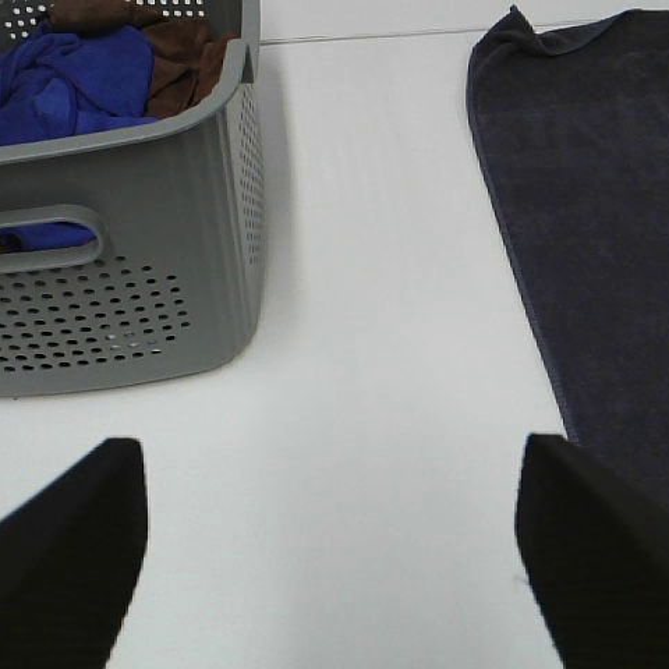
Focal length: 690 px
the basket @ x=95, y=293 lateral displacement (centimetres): 11.7 to the left
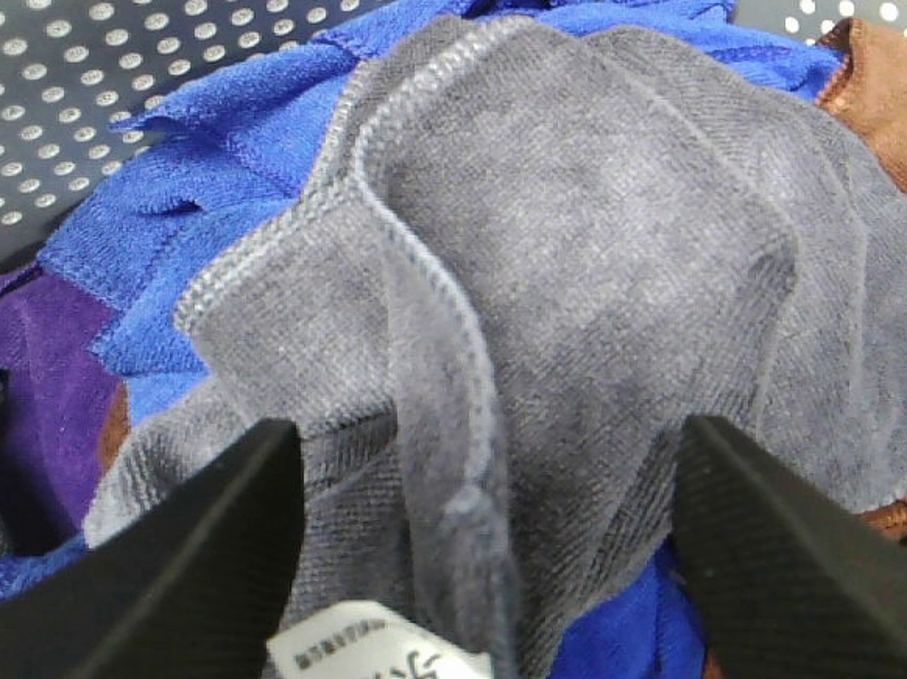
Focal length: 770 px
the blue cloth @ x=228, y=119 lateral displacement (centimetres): 7.1 to the left
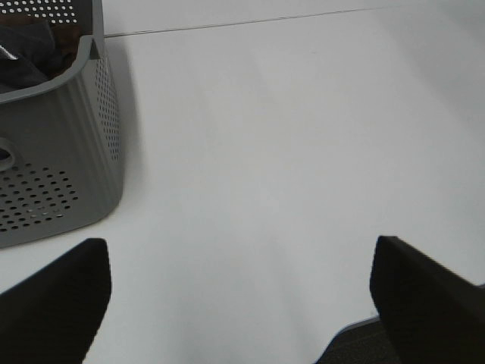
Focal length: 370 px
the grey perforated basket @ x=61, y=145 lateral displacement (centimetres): 14.7 to the left
